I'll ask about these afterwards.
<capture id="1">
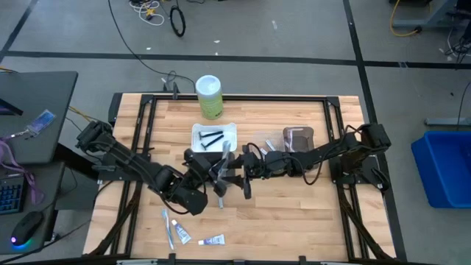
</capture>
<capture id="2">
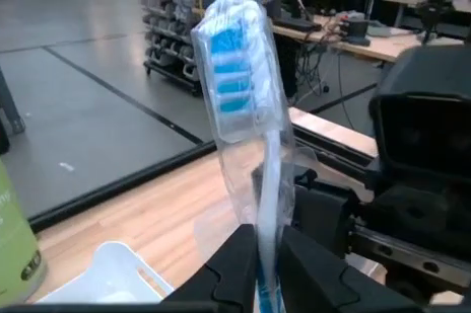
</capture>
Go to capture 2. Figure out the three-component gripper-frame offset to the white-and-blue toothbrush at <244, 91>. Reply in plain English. The three-part move needed to put the fingertips on the white-and-blue toothbrush at <244, 91> is 8 millimeters to the left, 47 millimeters up and 18 millimeters forward.
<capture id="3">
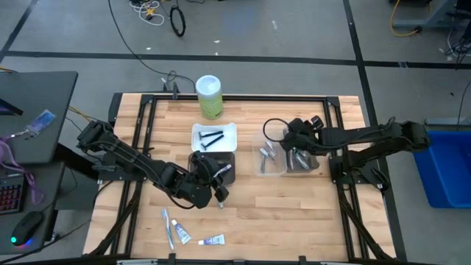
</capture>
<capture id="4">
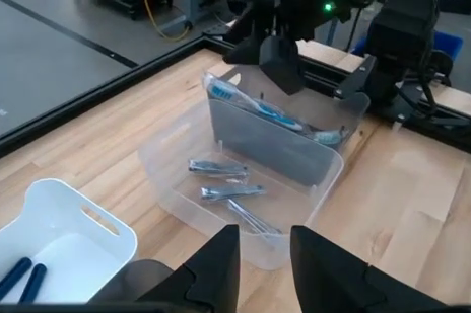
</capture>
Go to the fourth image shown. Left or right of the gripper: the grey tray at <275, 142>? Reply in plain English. The side of the gripper that the grey tray at <275, 142> is on is the right.
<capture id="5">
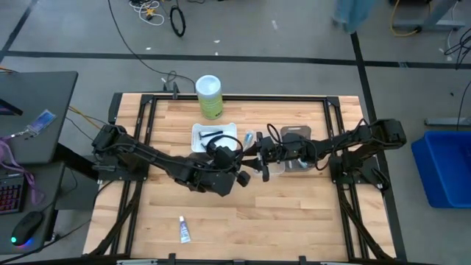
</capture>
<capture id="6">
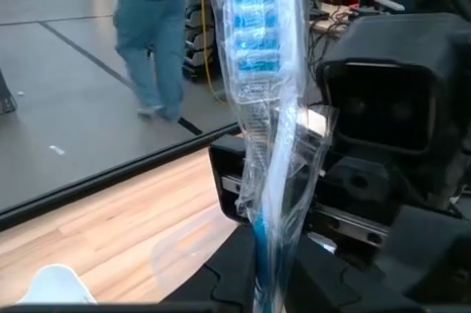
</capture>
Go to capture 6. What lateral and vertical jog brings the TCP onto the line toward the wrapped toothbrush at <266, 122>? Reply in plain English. To point right at the wrapped toothbrush at <266, 122>, I need to shift 2 millimeters to the left and 40 millimeters up.
